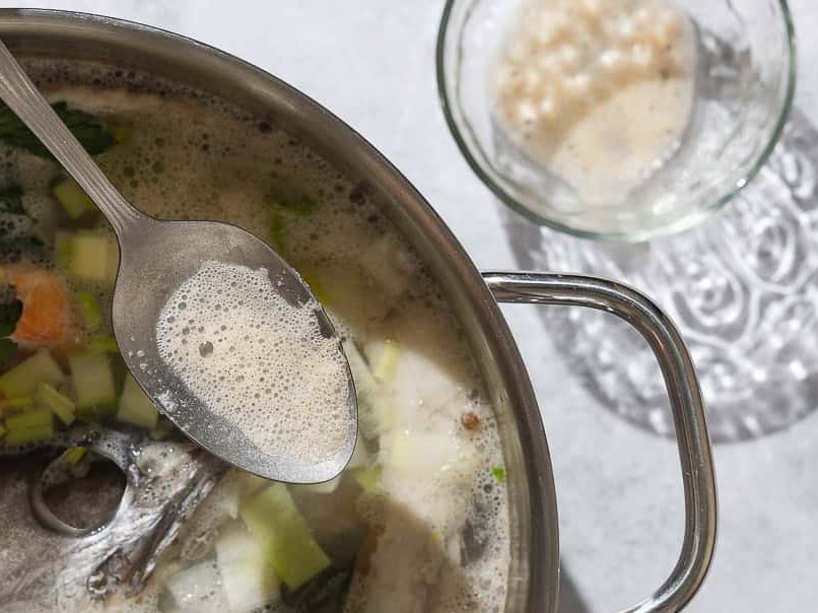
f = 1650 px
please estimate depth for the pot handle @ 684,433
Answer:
0.394 m
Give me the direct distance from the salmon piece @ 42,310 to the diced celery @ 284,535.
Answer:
0.088 m
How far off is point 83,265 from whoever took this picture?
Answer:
0.435 m
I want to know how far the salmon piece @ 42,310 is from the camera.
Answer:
0.436 m
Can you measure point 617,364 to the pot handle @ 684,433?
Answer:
0.068 m
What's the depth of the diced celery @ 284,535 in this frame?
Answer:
0.439 m
